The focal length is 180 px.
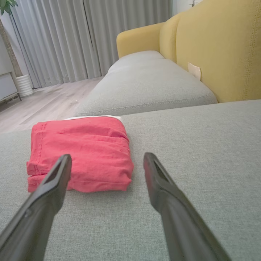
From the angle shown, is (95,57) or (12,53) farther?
(95,57)

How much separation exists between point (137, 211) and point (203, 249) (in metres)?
0.155

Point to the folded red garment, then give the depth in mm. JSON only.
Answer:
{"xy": [79, 155], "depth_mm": 232}

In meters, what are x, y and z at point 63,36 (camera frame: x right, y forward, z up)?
(-1.342, 3.556, 1.901)

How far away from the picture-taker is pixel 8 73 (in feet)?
8.898

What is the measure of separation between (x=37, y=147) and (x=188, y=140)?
252mm

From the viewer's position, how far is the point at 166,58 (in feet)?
6.273

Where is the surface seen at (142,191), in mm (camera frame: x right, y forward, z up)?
(15, 225, -78)

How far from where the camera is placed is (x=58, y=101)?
2445 mm

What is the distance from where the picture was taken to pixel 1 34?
2.888 metres

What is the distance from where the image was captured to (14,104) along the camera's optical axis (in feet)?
9.364

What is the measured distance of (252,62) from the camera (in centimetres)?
56.1

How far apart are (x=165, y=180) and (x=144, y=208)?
13.0 centimetres

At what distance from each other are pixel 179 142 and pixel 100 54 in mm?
3818

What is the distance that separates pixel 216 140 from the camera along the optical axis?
0.307 meters

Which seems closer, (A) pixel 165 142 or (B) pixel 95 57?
(A) pixel 165 142

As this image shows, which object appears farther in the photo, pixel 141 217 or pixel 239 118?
pixel 239 118

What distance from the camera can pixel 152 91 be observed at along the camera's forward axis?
72.7 centimetres
